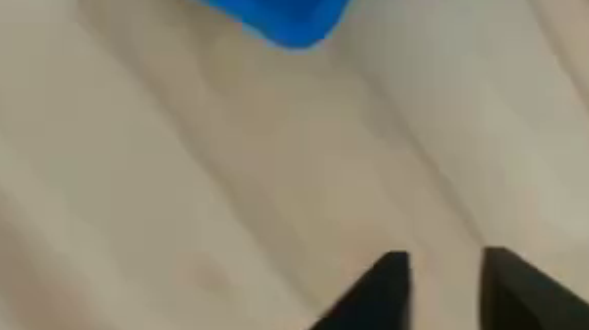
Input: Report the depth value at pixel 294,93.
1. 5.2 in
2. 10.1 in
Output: 2
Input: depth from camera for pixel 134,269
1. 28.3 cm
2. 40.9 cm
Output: 1
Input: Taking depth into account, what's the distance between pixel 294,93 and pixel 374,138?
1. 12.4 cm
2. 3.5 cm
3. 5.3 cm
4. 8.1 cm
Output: 2
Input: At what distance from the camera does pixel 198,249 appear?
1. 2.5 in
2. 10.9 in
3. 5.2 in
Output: 2
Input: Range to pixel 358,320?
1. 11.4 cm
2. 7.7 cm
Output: 2
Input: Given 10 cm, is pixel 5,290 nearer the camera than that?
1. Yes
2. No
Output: 2
